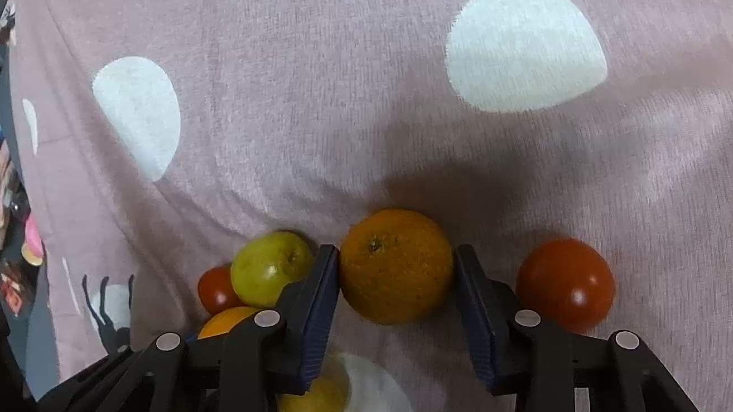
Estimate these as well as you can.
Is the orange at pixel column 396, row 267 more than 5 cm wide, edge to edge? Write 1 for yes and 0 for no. 0
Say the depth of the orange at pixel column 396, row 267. about 10.1 cm
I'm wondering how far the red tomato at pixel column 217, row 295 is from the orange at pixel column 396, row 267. about 9.7 cm
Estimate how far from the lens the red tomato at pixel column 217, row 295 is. about 13.8 cm
